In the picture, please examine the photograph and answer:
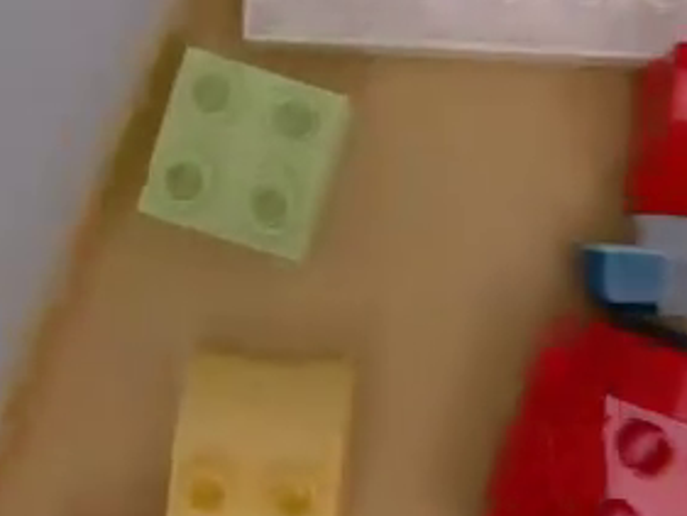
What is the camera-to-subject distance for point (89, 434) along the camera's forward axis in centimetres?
20.8

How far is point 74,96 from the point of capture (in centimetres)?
20.9

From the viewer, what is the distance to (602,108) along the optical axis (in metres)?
0.200

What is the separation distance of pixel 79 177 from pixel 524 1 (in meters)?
0.099

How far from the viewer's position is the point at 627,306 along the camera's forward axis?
0.192 meters

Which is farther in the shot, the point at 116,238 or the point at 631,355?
the point at 116,238

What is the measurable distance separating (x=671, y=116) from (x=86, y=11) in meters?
0.122

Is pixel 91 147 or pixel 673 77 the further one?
pixel 91 147

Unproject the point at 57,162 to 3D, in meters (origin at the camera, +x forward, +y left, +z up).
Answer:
(0.209, 0.059, 0.020)

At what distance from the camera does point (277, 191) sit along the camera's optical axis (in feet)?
0.612

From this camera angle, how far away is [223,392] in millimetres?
196

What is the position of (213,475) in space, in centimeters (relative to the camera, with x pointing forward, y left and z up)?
(19.0, 2.5, -4.3)

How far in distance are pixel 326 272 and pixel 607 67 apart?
7.4 cm

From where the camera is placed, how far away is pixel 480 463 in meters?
0.203

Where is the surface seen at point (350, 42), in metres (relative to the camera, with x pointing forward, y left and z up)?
(0.196, -0.002, 0.043)

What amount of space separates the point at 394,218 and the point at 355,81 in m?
0.030

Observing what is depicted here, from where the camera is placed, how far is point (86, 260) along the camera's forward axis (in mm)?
208

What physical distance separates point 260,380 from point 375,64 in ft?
0.229

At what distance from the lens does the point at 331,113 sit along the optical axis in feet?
0.611

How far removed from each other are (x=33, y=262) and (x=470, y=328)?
9.4cm
